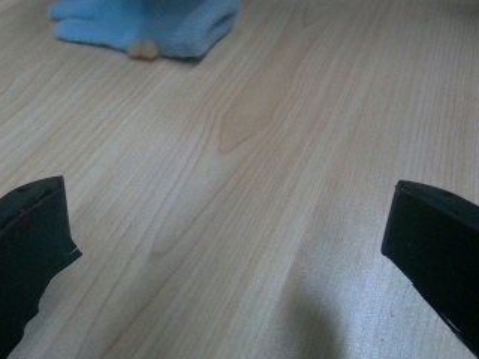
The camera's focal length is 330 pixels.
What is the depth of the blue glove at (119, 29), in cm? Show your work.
Real size ≈ 11.3 cm
Edge pixels: (54, 29), (228, 29)
Size in pixels = 228 − 54 = 174 px
Distance = focal length × real size ÷ size in pixels = 330 × 11.3 ÷ 174 = 21.4 cm
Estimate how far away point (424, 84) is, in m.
0.182
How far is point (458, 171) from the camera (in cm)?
14.6
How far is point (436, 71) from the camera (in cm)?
18.9
